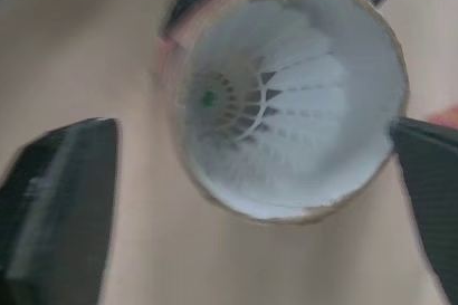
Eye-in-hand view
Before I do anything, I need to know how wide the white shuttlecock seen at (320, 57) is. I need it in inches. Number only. 2.8
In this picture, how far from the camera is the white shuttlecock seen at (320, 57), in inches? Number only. 5.8
